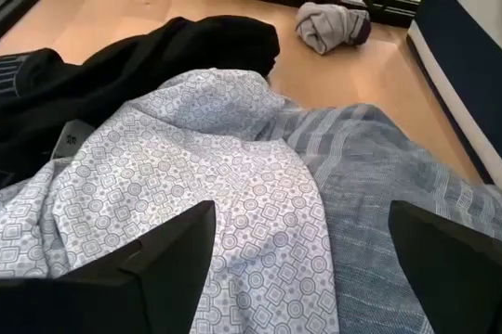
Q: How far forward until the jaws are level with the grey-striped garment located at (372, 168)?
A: ~6.9 cm
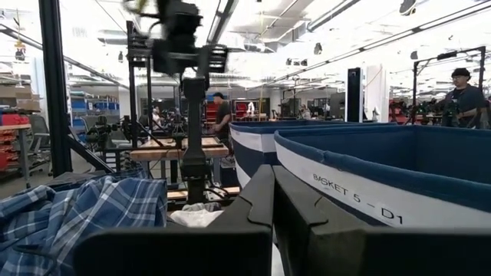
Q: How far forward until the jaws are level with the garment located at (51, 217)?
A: ~10.9 cm
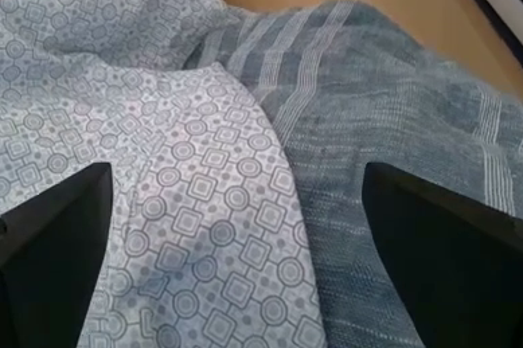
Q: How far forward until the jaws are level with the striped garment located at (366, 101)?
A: ~5.0 cm
